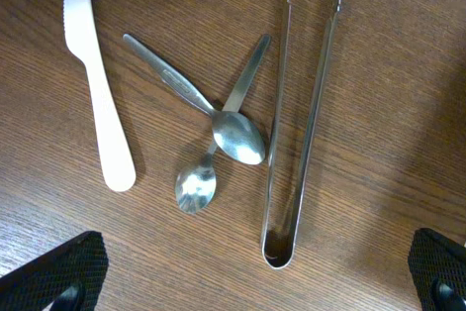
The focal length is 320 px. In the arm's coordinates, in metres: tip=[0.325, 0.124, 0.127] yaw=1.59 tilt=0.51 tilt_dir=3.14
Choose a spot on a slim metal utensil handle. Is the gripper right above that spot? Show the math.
Slim metal utensil handle: pixel (280, 260)
Spot straight below the gripper: (255, 191)
Error right in the image ≈ 0.018 m
Error up in the image ≈ -0.050 m
Image right, in the arm's axes = (cos(yaw), sin(yaw)) = (cos(1.59), sin(1.59)) = (-0.019, 1.000)
Image up, in the arm's axes = (-sin(yaw), cos(yaw)) = (-1.000, -0.019)
Move = error right · image right + error up · image up = 0.018 · (-0.019, 1.000) + (-0.050) · (-1.000, -0.019) = (0.050, 0.019) m
Goal = tip + move = (0.325, 0.124) + (0.050, 0.019) = (0.375, 0.143) m
Length of the move = √(0.050² + 0.019²) = 0.053 m
Lined up (within 0.02 m)? 0.053 ≥ 0.02, so no
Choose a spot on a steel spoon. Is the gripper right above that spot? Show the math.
Steel spoon: pixel (235, 133)
Spot straight below the gripper: (255, 191)
Error right in the image ≈ -0.014 m
Error up in the image ≈ 0.040 m
Image right, in the arm's axes = (cos(yaw), sin(yaw)) = (cos(1.59), sin(1.59)) = (-0.019, 1.000)
Image up, in the arm's axes = (-sin(yaw), cos(yaw)) = (-1.000, -0.019)
Move = error right · image right + error up · image up = -0.014 · (-0.019, 1.000) + 0.040 · (-1.000, -0.019) = (-0.040, -0.015) m
Goal = tip + move = (0.325, 0.124) + (-0.040, -0.015) = (0.285, 0.109) m
Length of the move = √((-0.040)² + (-0.015)²) = 0.043 m
Lined up (within 0.02 m)? 0.043 ≥ 0.02, so no
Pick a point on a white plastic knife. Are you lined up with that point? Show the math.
White plastic knife: pixel (82, 42)
Spot straight below the gripper: (255, 191)
Error right in the image ≈ -0.125 m
Error up in the image ≈ 0.104 m
Image right, in the arm's axes = (cos(yaw), sin(yaw)) = (cos(1.59), sin(1.59)) = (-0.019, 1.000)
Image up, in the arm's axes = (-sin(yaw), cos(yaw)) = (-1.000, -0.019)
Move = error right · image right + error up · image up = -0.125 · (-0.019, 1.000) + 0.104 · (-1.000, -0.019) = (-0.102, -0.127) m
Goal = tip + move = (0.325, 0.124) + (-0.102, -0.127) = (0.223, -0.003) m
Length of the move = √((-0.102)² + (-0.127)²) = 0.163 m
Lined up (within 0.02 m)? 0.163 ≥ 0.02, so no
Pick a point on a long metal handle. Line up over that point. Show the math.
Long metal handle: pixel (172, 77)
Spot straight below the gripper: (255, 191)
Error right in the image ≈ -0.060 m
Error up in the image ≈ 0.080 m
Image right, in the arm's axes = (cos(yaw), sin(yaw)) = (cos(1.59), sin(1.59)) = (-0.019, 1.000)
Image up, in the arm's axes = (-sin(yaw), cos(yaw)) = (-1.000, -0.019)
Move = error right · image right + error up · image up = -0.060 · (-0.019, 1.000) + 0.080 · (-1.000, -0.019) = (-0.079, -0.062) m
Goal = tip + move = (0.325, 0.124) + (-0.079, -0.062) = (0.246, 0.062) m
Length of the move = √((-0.079)² + (-0.062)²) = 0.100 m
Lined up before the move (within 0.02 m)? 0.100 ≥ 0.02, so no
